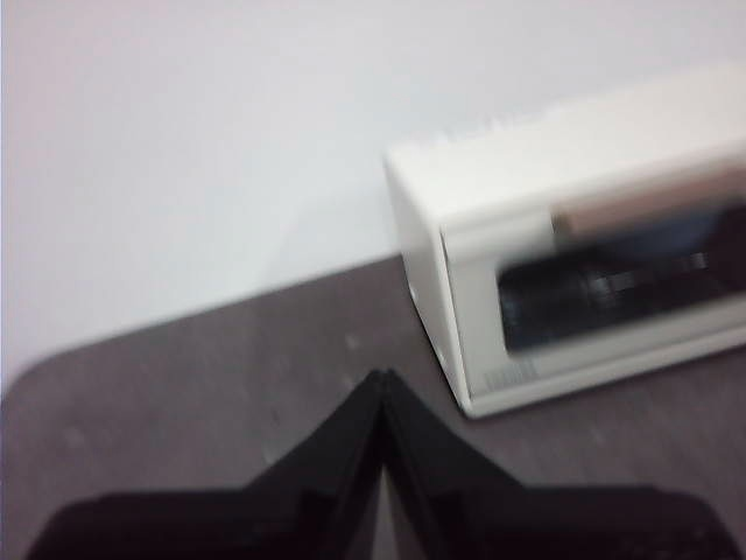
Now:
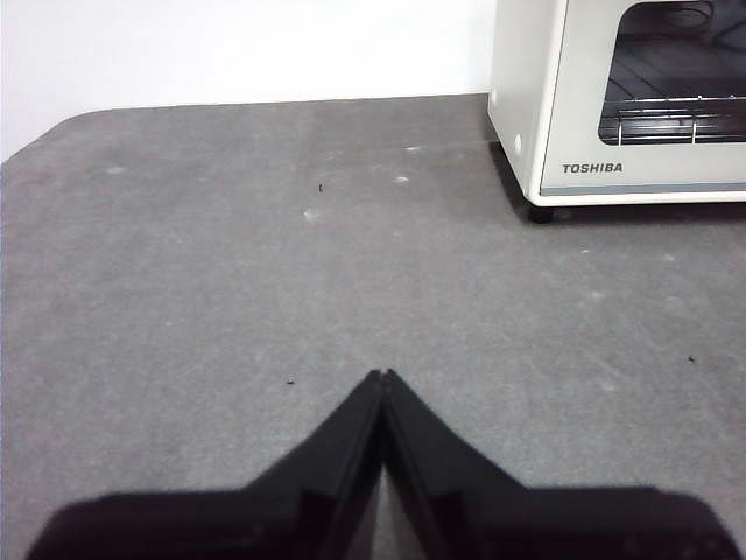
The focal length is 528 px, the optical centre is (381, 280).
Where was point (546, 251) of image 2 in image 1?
hidden
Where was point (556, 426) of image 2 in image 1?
out of view
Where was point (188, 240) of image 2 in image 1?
hidden
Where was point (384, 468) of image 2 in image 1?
on the gripper
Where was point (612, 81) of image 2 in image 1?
[503, 309]
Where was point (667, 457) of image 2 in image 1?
out of view
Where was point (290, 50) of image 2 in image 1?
[221, 261]
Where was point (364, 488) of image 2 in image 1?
on the gripper
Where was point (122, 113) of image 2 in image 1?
[72, 355]
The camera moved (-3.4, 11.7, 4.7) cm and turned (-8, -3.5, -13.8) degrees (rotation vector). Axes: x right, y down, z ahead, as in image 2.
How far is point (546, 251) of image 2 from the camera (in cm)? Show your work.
In image 1: hidden, so can't triangulate
Depth by eye ≈ 38.0 cm
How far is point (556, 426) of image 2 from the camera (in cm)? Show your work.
In image 1: out of view, so can't triangulate
Depth by eye ≈ 25.3 cm
